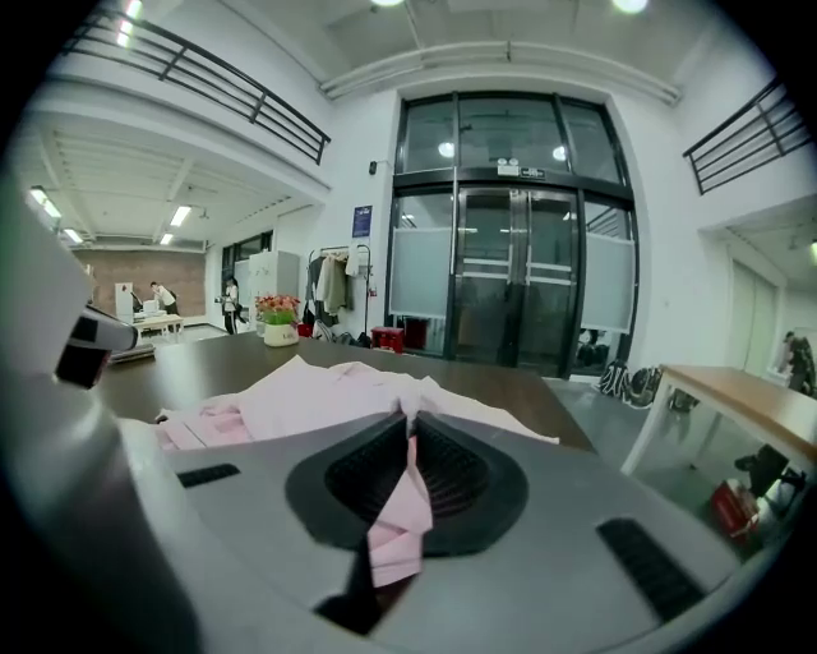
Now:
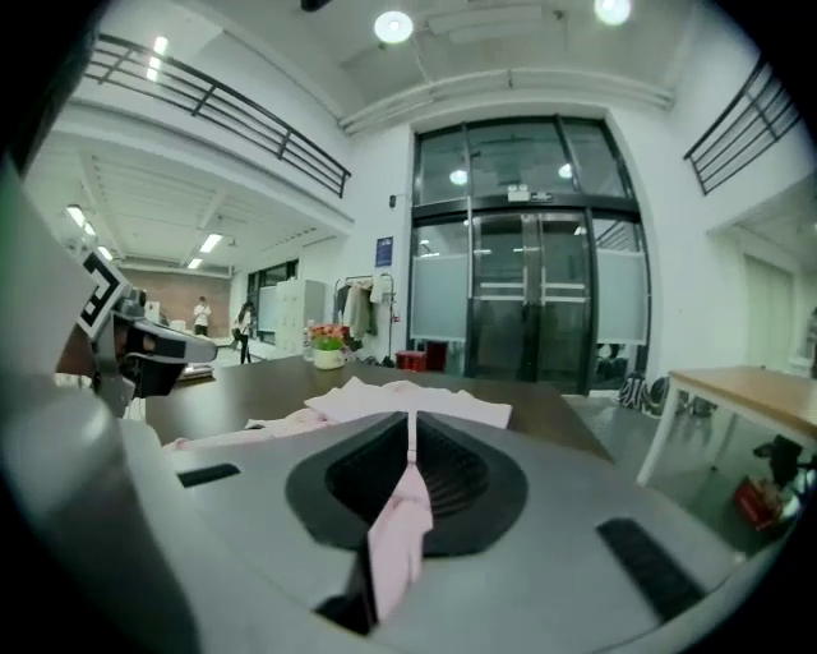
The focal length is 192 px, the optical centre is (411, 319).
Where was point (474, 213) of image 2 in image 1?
[460, 186]
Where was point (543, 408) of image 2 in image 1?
[528, 403]
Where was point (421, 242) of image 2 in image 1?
[405, 215]
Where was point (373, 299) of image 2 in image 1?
[349, 272]
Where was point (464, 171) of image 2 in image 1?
[452, 143]
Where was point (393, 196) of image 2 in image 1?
[374, 162]
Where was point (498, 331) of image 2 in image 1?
[480, 310]
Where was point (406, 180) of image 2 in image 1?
[389, 147]
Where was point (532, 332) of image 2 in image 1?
[515, 313]
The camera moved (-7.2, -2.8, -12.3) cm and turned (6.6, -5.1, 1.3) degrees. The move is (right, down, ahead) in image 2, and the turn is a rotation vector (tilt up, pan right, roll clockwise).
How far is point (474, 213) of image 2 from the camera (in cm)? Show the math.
In image 1: (460, 186)
Lens distortion: too large to triangulate
Estimated depth ≈ 250.0 cm
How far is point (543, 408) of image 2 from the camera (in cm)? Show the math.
In image 1: (528, 403)
Lens distortion: too large to triangulate
Estimated depth ≈ 42.4 cm
